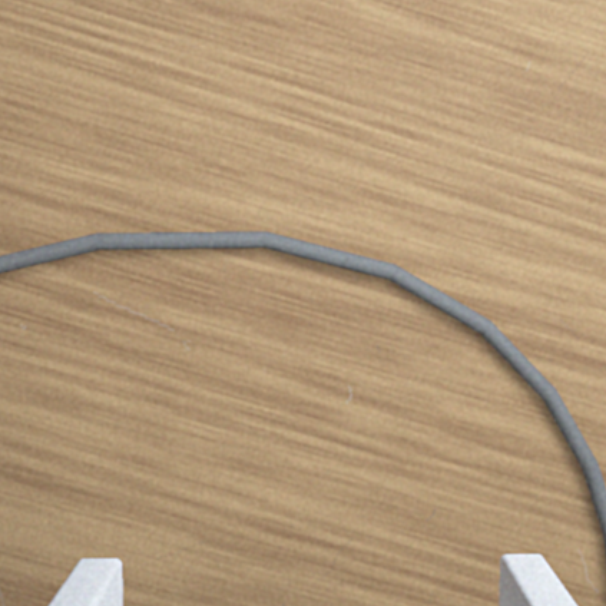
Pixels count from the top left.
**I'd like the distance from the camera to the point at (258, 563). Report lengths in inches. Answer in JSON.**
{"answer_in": 8.8}

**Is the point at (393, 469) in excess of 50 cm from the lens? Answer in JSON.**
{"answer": false}

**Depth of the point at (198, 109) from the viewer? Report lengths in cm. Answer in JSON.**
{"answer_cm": 20.4}

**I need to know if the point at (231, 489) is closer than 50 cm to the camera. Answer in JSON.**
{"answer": true}

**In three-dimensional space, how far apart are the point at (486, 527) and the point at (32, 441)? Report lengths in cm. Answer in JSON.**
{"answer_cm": 15.7}

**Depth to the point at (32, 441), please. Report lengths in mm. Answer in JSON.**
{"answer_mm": 218}

